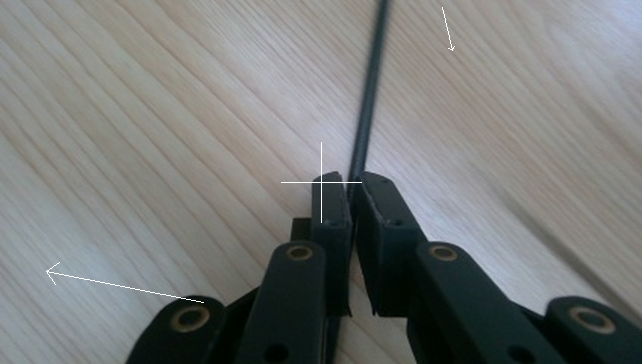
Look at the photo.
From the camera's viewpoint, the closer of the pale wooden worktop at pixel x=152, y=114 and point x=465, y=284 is point x=465, y=284.
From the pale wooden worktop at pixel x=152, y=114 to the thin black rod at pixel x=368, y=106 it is 8 cm.
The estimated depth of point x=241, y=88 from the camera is 12 cm.
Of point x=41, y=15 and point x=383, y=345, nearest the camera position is point x=383, y=345.
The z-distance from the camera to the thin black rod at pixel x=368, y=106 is 12 cm.
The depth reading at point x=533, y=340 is 5 cm.
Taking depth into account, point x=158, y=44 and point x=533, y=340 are 14 cm apart.
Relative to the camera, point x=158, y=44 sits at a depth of 12 cm.
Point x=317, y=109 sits 12 cm from the camera.
